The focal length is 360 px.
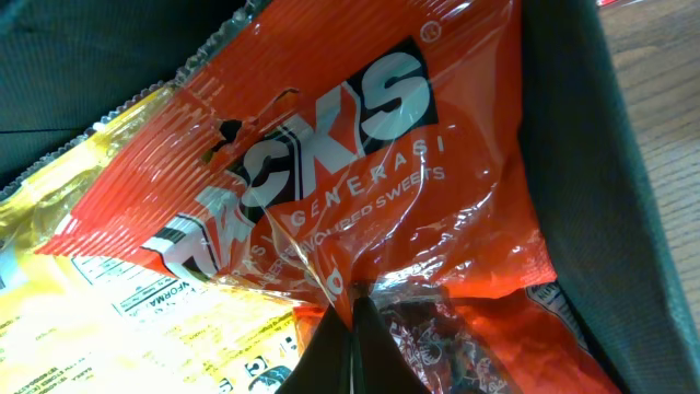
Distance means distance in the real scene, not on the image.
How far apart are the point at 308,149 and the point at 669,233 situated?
0.484ft

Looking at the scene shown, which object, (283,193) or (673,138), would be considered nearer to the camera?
(283,193)

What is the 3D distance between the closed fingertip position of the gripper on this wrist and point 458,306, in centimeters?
3.6

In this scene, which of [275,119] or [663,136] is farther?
[663,136]

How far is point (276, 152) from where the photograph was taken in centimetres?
8.7

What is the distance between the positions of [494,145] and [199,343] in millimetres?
113

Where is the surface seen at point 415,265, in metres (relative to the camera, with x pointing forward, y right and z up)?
(0.096, 0.019, -0.019)

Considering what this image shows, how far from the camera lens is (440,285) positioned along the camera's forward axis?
10.1cm

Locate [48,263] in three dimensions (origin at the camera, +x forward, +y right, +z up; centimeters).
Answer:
(10.0, -8.5, -1.9)

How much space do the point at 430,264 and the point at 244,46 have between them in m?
0.072

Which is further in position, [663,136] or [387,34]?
[663,136]

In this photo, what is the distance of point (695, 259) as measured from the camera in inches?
5.51

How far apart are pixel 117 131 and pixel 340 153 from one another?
67mm

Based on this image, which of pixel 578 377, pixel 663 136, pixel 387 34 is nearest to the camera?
pixel 387 34

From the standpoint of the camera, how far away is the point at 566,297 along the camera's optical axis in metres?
0.116

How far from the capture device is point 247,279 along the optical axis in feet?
0.318

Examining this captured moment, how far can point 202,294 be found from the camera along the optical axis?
11.6 centimetres

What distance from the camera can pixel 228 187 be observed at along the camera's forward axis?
9.0 cm

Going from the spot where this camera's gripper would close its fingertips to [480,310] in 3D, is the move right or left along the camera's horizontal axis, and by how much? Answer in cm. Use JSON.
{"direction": "right", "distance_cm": 4.1}

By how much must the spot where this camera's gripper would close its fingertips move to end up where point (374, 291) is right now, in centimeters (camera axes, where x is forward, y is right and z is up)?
(0.2, 0.8, 0.9)

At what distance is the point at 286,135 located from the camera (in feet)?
0.283

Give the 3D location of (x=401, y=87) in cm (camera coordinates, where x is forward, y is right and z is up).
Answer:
(8.2, 1.3, 2.5)

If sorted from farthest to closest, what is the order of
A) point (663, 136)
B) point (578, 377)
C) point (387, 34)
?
point (663, 136), point (578, 377), point (387, 34)

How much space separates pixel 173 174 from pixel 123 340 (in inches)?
2.55

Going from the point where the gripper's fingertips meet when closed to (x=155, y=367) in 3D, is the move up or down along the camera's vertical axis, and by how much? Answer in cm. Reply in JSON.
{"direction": "down", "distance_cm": 2.3}

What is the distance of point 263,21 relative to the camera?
0.076m

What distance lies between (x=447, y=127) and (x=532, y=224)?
0.139ft
